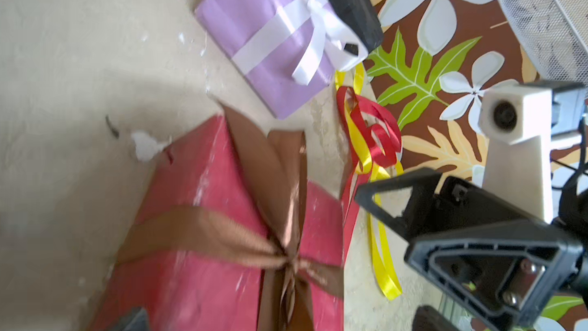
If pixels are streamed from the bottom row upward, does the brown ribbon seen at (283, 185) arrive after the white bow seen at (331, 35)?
No
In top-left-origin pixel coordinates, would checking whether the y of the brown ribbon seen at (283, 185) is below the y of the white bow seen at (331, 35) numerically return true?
No
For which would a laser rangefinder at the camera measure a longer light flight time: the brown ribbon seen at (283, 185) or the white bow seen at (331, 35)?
The white bow
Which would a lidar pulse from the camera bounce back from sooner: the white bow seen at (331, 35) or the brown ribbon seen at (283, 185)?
The brown ribbon
